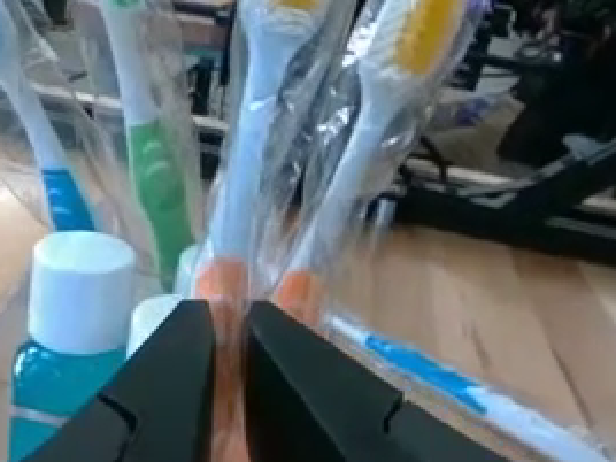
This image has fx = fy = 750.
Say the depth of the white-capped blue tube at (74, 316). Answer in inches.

5.7in

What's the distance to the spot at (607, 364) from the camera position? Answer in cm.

38.9cm

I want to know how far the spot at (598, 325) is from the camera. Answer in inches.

17.0in

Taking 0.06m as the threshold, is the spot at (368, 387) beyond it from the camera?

yes

